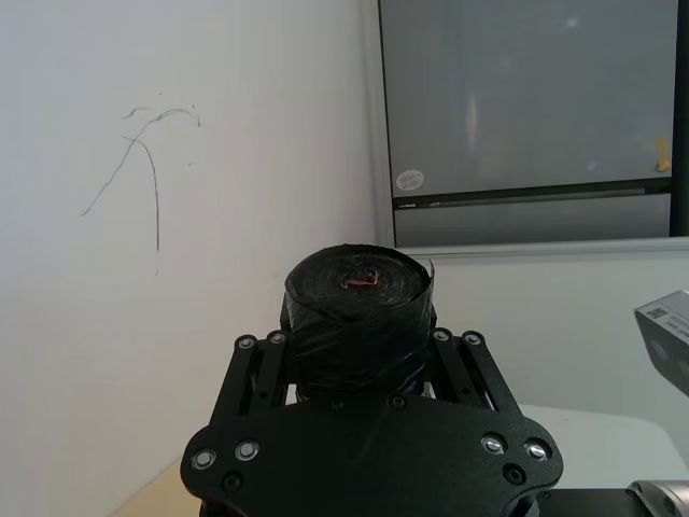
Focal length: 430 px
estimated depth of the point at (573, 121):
36 inches
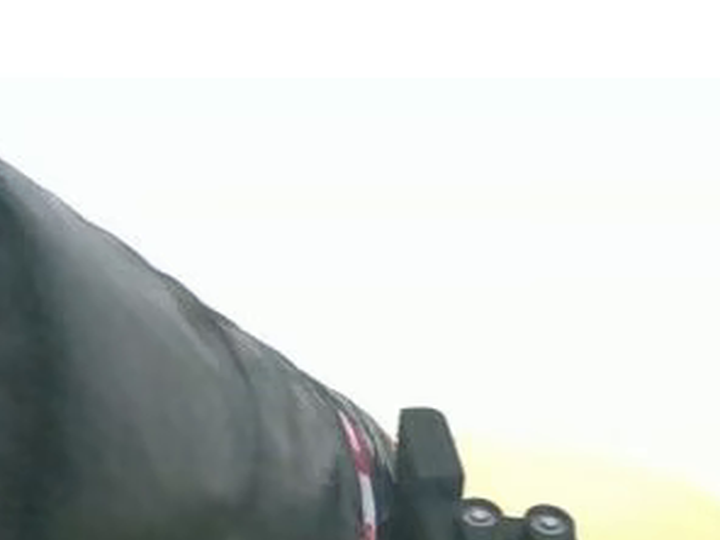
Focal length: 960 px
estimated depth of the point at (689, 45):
11 inches
